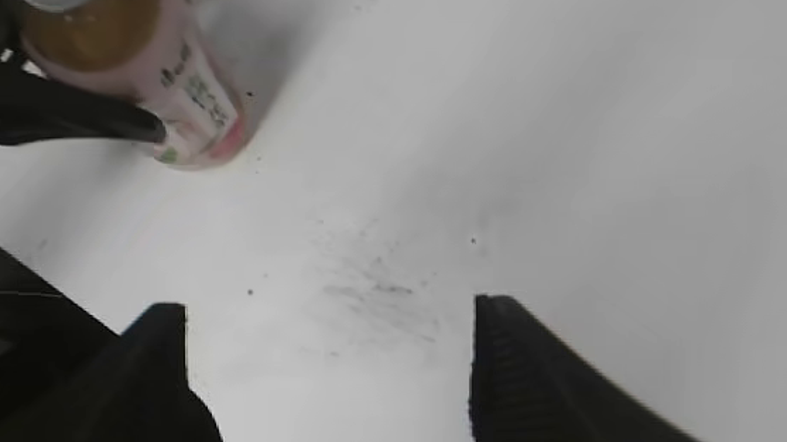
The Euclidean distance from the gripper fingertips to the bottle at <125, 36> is 16.3cm.
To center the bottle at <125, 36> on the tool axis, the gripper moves 6.8cm to the left and 2.7cm up.
